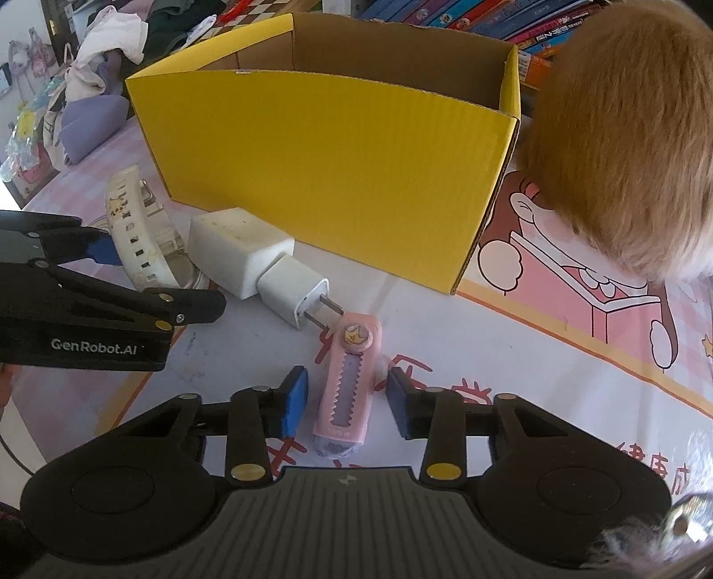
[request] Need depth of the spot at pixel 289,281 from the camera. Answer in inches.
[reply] 6.7 in, roughly.
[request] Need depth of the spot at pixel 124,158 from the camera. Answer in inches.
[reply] 11.8 in, roughly.
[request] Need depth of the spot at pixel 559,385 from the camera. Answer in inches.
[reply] 6.3 in, roughly.
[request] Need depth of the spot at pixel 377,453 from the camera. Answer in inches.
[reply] 5.7 in, roughly.
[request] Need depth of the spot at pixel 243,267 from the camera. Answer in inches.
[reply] 6.6 in, roughly.
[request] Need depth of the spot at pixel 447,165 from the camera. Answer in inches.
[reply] 4.9 in, roughly.
